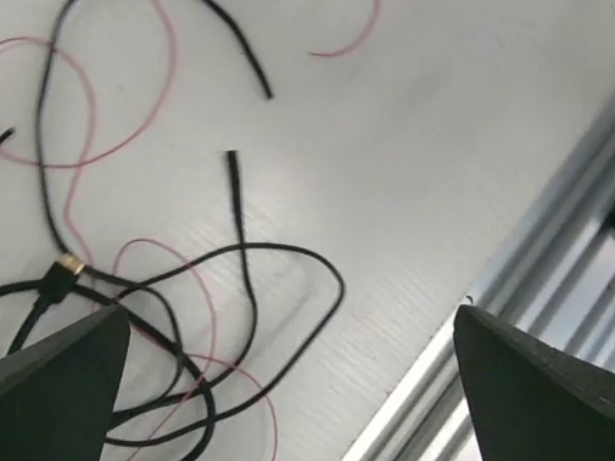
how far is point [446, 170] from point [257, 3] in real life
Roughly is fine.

In the real scene, point [257, 3] and point [446, 170] are separated by 16 centimeters, point to point.

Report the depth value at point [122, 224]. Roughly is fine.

Point [122, 224] appears at a camera distance of 32 centimeters.

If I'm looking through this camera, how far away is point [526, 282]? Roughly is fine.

Point [526, 282] lies at roughly 38 centimeters from the camera.

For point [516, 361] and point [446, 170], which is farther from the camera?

Between point [516, 361] and point [446, 170], the object deeper in the scene is point [446, 170].

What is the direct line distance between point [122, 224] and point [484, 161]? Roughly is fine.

The direct distance between point [122, 224] and point [484, 161] works out to 24 centimeters.

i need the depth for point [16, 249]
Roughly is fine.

The distance from the camera to point [16, 249] is 31 centimeters.

